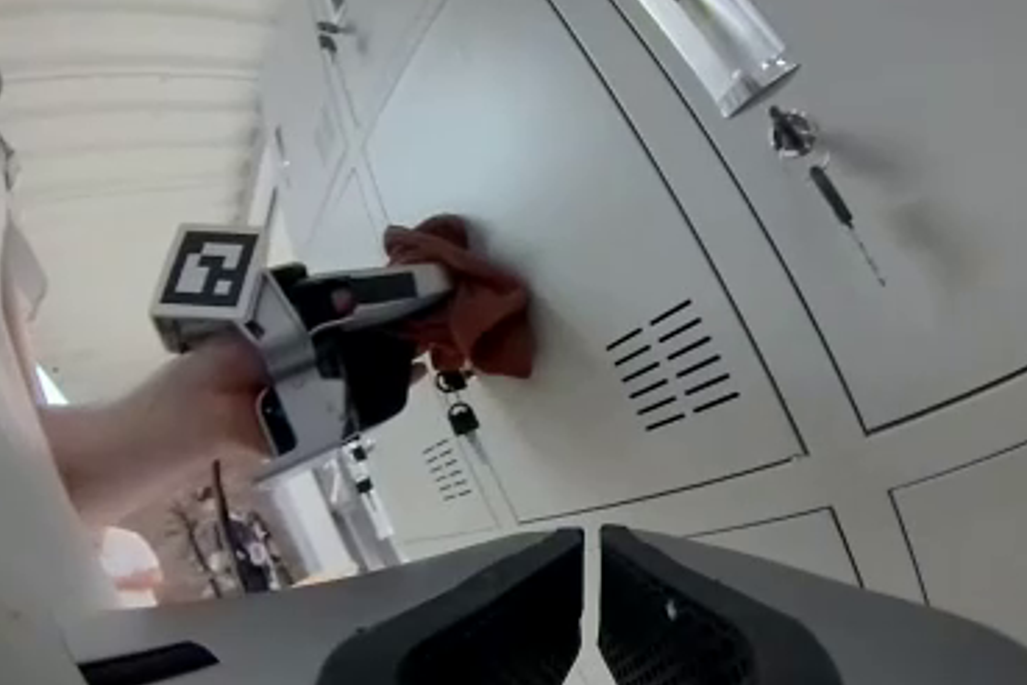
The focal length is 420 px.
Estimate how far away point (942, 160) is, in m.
0.134
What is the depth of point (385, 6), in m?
0.354
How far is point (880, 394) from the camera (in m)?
0.165
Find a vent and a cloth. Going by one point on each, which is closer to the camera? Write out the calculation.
Vent: pixel (672, 374), depth ≈ 23.2 cm
Cloth: pixel (480, 329), depth ≈ 28.1 cm
Comparison: 23.2 < 28.1
Answer: vent
